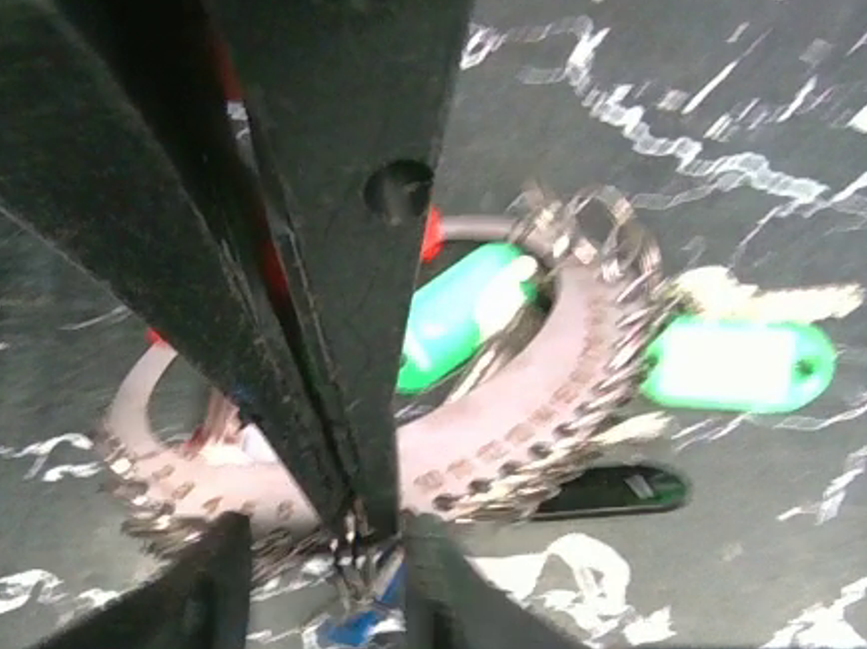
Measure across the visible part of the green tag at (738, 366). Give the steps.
Physical span ≈ 2.3 cm
Opposite edges: (736, 409), (742, 322)
Apparent span = √((742 − 736)² + (409 − 322)²) = 87 px
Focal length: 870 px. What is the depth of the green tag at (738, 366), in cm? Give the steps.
Distance from the camera = focal length × physical span / apparent span = 870 × 2.3 / 87 = 23.0 cm
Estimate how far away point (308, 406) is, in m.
0.12
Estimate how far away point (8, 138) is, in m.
0.07
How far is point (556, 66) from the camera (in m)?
0.24
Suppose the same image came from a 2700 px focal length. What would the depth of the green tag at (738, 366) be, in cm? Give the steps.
Distance from the camera = focal length × physical span / apparent span = 2700 × 2.3 / 87 = 71.4 cm
